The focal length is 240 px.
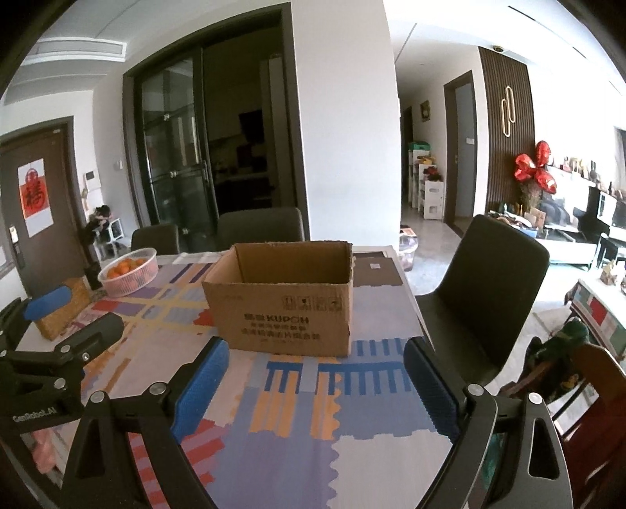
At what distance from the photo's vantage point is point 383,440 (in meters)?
0.25

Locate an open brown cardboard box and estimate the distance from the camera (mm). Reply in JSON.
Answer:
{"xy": [282, 313], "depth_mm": 350}

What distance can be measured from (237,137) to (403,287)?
1647mm

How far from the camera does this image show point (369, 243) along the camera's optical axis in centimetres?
159.1

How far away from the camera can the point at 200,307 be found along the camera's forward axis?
21.45 inches

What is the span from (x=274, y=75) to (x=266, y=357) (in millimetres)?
1726

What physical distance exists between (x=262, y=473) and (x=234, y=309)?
0.812ft

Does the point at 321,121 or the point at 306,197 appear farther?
the point at 306,197

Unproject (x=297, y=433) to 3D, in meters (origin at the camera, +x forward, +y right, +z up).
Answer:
(0.270, -0.026, -0.219)

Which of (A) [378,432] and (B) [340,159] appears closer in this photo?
(A) [378,432]

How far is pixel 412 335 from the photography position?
16.32 inches

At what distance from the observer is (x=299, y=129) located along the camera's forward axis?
1277 mm

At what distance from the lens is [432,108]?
114.47 inches

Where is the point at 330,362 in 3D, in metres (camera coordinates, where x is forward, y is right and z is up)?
(0.381, 0.023, -0.154)

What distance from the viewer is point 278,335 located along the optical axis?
37.6cm

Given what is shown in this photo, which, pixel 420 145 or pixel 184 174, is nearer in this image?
pixel 184 174

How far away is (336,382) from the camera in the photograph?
13.58 inches

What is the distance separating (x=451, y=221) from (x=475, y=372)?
3.28 meters
